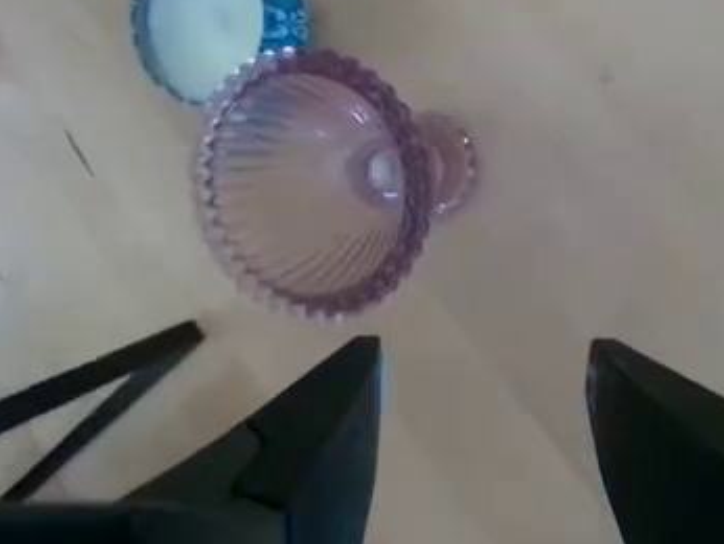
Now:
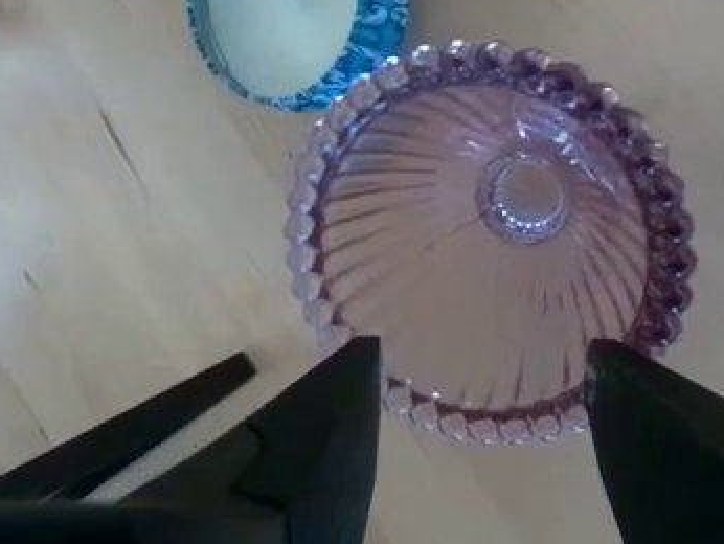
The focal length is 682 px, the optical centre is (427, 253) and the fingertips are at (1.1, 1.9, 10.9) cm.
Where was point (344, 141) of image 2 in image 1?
[221, 122]
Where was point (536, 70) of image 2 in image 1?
[349, 70]
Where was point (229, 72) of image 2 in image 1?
[168, 82]
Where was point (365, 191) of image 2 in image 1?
[248, 165]
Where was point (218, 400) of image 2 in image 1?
[175, 365]
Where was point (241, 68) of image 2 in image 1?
[178, 78]
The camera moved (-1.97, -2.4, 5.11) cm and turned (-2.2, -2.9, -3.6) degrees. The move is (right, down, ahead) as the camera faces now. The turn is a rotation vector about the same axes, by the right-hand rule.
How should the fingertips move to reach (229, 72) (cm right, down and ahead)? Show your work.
In image 1: (168, 82)
Lens distortion: small
Without the rotation = (168, 82) rotated by (2.2, 2.9, 3.6) degrees = (216, 42)
Shift in y = 42 − 72 = -30 px
Pixels from centre = 42 − 253 = -211 px
Depth = (focal length × move down − pixels from centre × move ahead) / shift = (682 × (-2.4) − (-211) × 5.11) / (-30) = (-1636.8 − (-1078.21)) / (-30) = -558.59 / (-30) = 18.6 cm
Right of the camera = (x − centre x) × depth / focal length = (229 − 427) × 18.6 / 682 = -5.4 cm
Down from the camera = (y − centre y) × depth / focal length = (72 − 253) × 18.6 / 682 = -4.9 cm
Offset = (right, down, depth) − fingertips = (-5.4, -4.9, 18.6) − (1.1, 1.9, 10.9) = (-6.5, -6.8, 7.7) cm
Between the fingers? no
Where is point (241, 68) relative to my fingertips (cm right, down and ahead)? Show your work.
In image 1: (178, 78)
Lens distortion: small
Without the rotation = (178, 78) rotated by (2.2, 2.9, 3.6) degrees = (226, 39)
Shift in y = 39 − 68 = -29 px
Pixels from centre = 39 − 253 = -214 px
Depth = (focal length × move down − pixels from centre × move ahead) / shift = (682 × (-2.4) − (-214) × 5.11) / (-29) = (-1636.8 − (-1093.54)) / (-29) = -543.26 / (-29) = 18.7 cm
Right of the camera = (x − centre x) × depth / focal length = (241 − 427) × 18.7 / 682 = -5.1 cm
Down from the camera = (y − centre y) × depth / focal length = (68 − 253) × 18.7 / 682 = -5.1 cm
Offset = (right, down, depth) − fingertips = (-5.1, -5.1, 18.7) − (1.1, 1.9, 10.9) = (-6.2, -7.0, 7.8) cm
Between the fingers? no
